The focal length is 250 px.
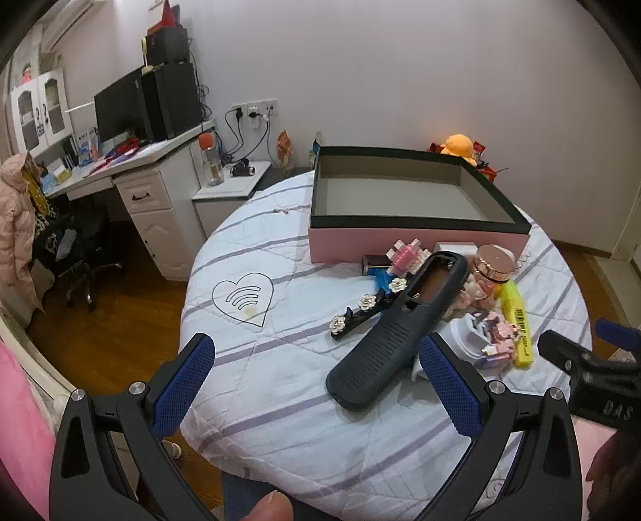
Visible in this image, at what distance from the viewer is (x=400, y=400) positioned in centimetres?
15.7

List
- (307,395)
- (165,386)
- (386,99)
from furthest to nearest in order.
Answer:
(386,99) > (307,395) > (165,386)

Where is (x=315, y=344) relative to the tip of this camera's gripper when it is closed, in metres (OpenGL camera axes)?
(0.001, -0.032, -0.068)

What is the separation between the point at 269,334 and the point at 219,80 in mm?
1349

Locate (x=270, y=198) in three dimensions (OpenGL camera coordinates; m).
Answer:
(-0.070, 0.105, -0.383)

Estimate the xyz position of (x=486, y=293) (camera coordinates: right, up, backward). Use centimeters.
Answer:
(17.2, -3.0, -20.1)

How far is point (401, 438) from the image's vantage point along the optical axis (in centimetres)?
13.5

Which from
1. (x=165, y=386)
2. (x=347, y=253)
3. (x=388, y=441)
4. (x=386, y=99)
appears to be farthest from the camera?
(x=386, y=99)

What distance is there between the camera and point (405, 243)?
0.247m

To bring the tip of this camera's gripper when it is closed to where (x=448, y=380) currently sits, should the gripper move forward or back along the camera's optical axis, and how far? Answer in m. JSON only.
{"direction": "back", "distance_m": 0.054}

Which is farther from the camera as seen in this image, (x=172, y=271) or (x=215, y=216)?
(x=172, y=271)

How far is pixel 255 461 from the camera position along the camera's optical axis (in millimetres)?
135

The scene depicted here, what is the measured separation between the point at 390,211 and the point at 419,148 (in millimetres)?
1044

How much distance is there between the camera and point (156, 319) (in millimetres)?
1063

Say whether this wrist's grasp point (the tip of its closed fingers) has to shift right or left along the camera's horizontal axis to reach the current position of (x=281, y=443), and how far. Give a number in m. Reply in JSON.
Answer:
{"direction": "left", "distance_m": 0.023}

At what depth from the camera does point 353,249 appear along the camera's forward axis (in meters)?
0.258

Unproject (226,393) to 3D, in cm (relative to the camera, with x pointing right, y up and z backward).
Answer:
(-6.9, -10.3, -16.9)

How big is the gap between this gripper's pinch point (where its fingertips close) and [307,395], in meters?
0.072

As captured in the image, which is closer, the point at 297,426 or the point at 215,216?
the point at 297,426

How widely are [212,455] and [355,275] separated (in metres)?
0.231

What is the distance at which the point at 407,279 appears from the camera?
0.205 m

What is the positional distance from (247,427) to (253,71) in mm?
1357

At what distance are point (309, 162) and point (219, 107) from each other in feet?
1.978

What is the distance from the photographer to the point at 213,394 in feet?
0.553

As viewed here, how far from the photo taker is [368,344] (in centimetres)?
17.5

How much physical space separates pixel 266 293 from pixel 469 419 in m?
0.209

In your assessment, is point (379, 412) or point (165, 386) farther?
point (379, 412)
